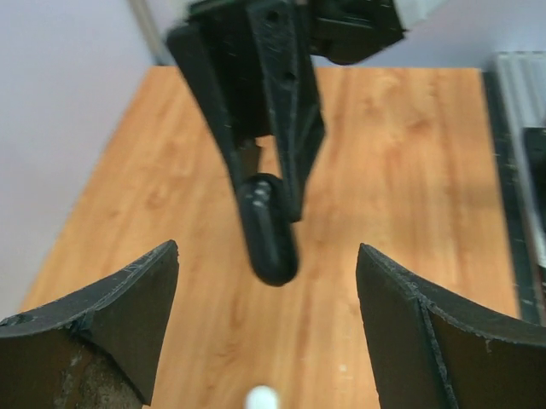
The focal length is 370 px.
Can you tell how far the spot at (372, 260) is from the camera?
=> 12.7 centimetres.
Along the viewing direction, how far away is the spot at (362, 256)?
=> 14.1 centimetres.
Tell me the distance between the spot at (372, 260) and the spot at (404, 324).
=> 3.3 centimetres.
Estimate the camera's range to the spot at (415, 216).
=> 56.1 centimetres.
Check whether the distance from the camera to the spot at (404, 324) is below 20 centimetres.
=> Yep.
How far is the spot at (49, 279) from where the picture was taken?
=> 57.7 centimetres.
